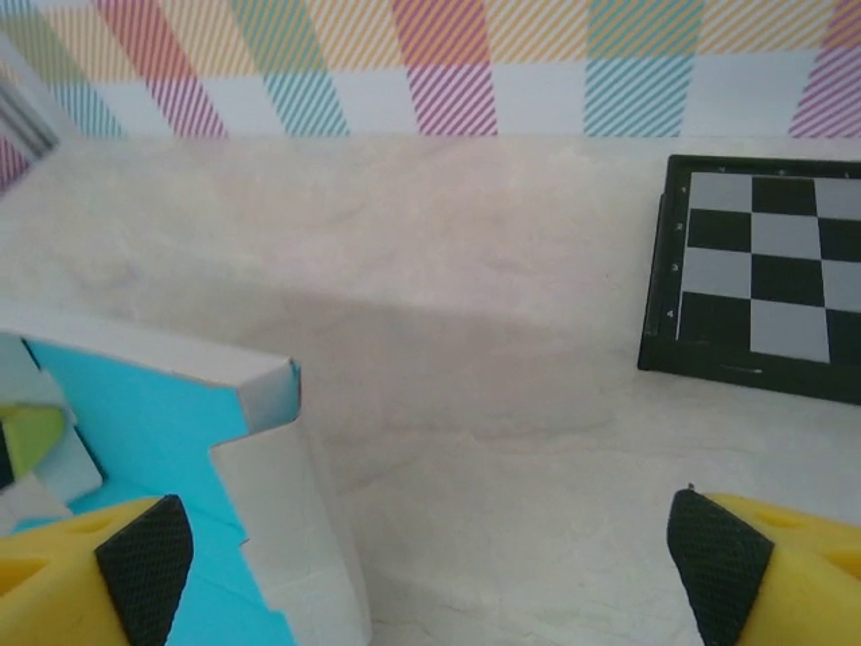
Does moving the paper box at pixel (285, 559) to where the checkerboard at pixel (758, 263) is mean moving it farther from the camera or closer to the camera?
farther

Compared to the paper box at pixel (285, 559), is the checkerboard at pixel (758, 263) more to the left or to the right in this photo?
right

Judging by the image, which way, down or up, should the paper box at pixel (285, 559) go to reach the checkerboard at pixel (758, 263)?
up

